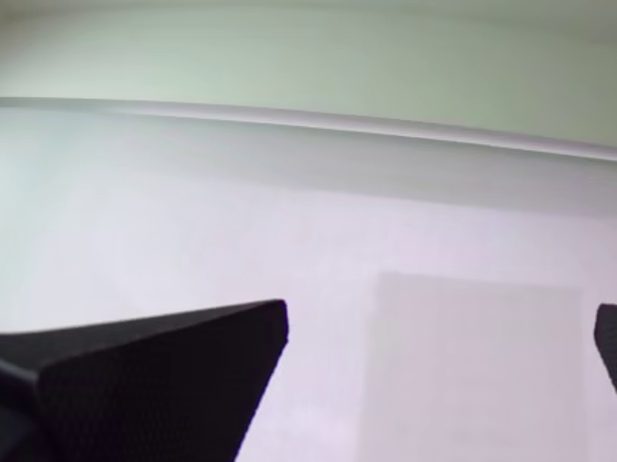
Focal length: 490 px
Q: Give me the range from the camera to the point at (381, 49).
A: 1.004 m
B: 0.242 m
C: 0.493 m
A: A: 1.004 m
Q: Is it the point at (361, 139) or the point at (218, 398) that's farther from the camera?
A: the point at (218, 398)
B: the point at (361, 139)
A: B: the point at (361, 139)
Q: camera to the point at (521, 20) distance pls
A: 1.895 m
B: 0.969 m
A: B: 0.969 m
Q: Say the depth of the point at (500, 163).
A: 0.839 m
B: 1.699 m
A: A: 0.839 m
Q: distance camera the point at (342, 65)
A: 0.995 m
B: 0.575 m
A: A: 0.995 m
